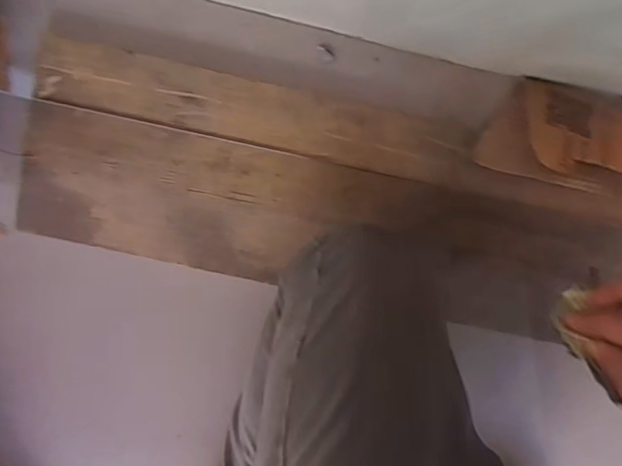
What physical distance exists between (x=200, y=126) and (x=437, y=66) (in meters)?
0.270

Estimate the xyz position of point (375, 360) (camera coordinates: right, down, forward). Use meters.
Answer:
(0.053, 0.106, 0.411)

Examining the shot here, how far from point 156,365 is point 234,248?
9.96 inches

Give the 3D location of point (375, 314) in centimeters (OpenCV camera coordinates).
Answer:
(5.5, 7.0, 42.7)

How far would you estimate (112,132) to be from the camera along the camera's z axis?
0.538 meters

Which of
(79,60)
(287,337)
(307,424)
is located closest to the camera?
(307,424)

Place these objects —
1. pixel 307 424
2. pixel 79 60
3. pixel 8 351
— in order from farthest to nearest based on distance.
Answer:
pixel 8 351, pixel 79 60, pixel 307 424

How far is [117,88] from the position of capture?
0.526 m

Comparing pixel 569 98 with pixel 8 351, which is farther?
pixel 8 351

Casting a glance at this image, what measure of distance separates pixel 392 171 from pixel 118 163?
0.310 m

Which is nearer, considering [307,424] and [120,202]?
[307,424]

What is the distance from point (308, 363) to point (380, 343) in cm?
6.4

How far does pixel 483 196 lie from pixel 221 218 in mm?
301

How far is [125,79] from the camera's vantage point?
1.726 feet

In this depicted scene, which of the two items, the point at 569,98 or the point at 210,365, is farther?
the point at 210,365

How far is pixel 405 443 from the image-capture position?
0.391 metres

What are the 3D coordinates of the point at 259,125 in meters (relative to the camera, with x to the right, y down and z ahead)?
(-0.057, -0.120, 0.540)

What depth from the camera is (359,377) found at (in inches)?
15.60

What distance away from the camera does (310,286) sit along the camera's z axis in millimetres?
450

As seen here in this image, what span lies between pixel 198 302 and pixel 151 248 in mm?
182

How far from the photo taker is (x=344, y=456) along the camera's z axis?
367 mm

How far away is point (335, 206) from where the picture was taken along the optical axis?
0.559 m

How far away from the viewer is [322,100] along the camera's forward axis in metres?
0.533
